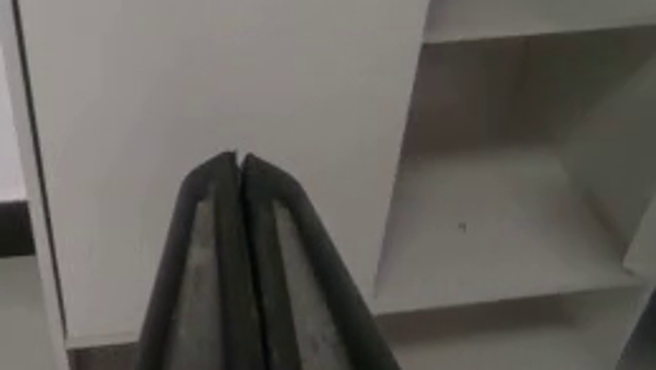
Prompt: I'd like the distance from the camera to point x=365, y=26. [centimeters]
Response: about 46.0 centimeters

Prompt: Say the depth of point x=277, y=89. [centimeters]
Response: about 46.5 centimeters

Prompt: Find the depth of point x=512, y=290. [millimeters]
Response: about 640 millimeters

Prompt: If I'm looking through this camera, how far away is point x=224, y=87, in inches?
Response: about 17.9 inches

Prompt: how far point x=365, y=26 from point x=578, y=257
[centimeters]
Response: about 30.2 centimeters

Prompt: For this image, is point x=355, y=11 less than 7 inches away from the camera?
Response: no

